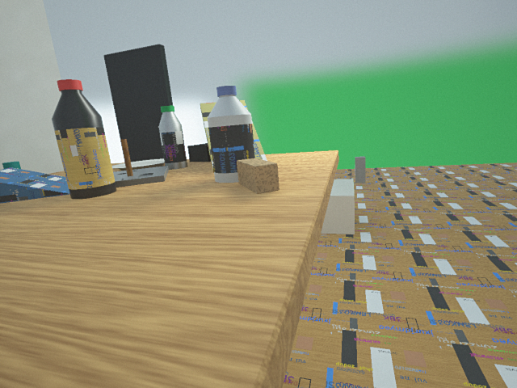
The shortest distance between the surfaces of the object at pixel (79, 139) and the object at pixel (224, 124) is 6.2 inches.
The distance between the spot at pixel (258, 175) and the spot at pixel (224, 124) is 4.7 inches.
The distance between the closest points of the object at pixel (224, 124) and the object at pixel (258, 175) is 0.5 inches.
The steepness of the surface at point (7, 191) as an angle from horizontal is 90 degrees.
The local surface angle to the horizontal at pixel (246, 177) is 90 degrees.
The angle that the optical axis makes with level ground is 13 degrees.
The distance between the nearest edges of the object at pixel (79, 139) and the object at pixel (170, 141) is 7.7 inches.
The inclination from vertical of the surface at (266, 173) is 0 degrees.
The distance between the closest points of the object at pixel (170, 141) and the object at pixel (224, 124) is 8.2 inches.
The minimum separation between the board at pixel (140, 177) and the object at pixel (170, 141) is 0.5 inches.
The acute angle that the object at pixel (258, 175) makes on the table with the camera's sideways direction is 70 degrees.
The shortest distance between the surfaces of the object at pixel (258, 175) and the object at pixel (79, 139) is 7.8 inches.
